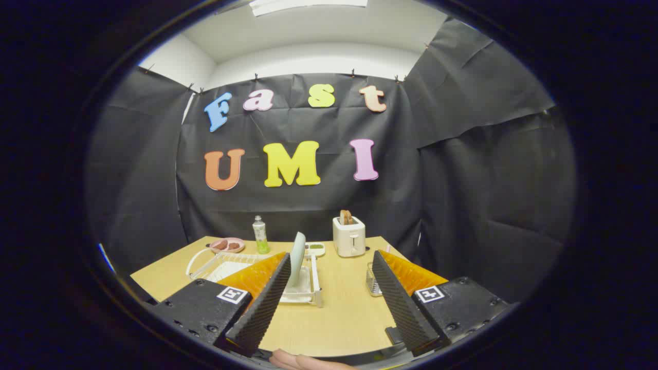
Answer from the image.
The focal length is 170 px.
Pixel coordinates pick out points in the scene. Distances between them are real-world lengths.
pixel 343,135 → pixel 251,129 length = 626 millimeters
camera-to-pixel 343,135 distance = 1031 millimeters
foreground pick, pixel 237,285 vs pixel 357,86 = Pixel 237,285
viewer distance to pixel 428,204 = 978 millimeters
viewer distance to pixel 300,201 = 992 millimeters
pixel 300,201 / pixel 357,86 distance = 1060 millimeters
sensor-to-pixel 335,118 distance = 1029 millimeters
